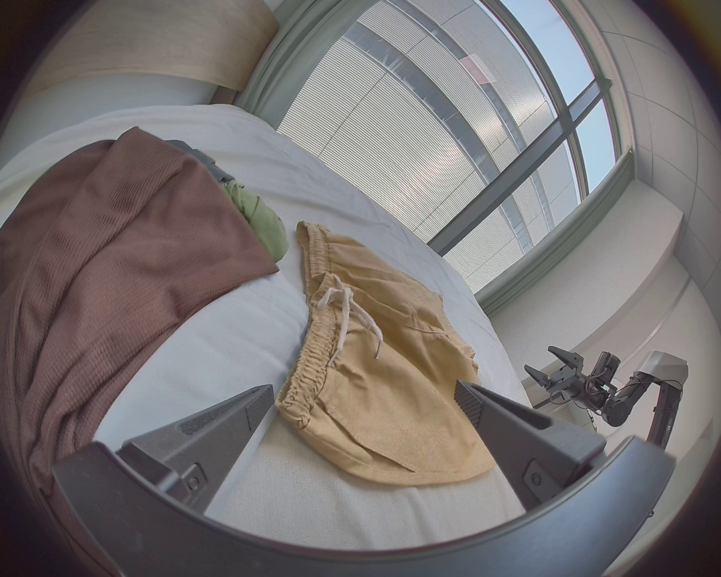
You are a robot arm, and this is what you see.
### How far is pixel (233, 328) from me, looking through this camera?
12.5 cm.

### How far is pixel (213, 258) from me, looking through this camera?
13.6 cm.

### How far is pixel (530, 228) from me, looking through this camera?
130.2 cm.

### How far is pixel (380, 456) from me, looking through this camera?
15.8 cm.

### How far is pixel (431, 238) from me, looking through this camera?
143.7 cm.

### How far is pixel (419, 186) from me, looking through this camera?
114.7 cm.

